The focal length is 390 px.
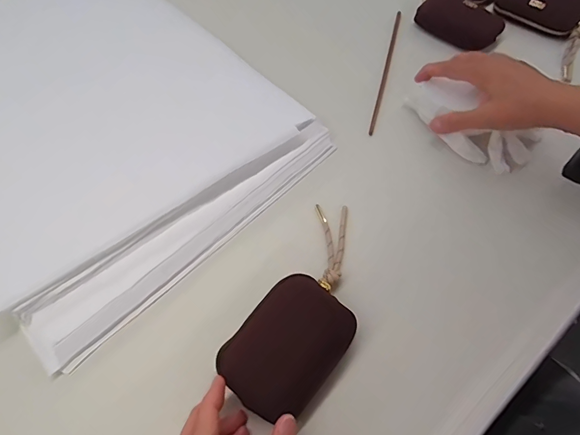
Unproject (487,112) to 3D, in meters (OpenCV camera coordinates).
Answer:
(0.203, -0.108, 0.397)

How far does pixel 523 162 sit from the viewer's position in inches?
17.38

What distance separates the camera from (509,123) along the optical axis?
0.40 m

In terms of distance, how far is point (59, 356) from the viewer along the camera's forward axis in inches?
13.76

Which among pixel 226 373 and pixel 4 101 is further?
pixel 4 101

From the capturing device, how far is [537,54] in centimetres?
59.7

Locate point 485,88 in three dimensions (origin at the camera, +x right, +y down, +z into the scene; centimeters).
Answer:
(20.2, -13.3, 39.9)

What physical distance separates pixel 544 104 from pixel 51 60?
630 millimetres

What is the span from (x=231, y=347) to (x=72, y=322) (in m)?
0.15

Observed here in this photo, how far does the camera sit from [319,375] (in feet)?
1.08

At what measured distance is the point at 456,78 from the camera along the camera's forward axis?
43.7 cm

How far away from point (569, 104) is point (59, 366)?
51.2cm

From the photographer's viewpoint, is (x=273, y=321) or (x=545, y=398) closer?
(x=273, y=321)

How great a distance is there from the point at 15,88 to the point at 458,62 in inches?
22.85

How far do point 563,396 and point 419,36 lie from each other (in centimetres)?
50.3

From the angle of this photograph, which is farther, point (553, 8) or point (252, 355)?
point (553, 8)

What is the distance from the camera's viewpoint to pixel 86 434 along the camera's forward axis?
0.36 m

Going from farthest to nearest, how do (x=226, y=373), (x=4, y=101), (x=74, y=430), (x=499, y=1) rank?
(x=499, y=1) > (x=4, y=101) > (x=74, y=430) > (x=226, y=373)

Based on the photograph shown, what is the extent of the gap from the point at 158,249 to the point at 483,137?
38.2cm

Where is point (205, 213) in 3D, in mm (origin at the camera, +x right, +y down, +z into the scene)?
(-91, -4, 423)

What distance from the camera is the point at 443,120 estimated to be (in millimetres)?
437

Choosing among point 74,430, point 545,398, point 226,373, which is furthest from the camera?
point 545,398

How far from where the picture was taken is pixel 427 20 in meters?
0.57
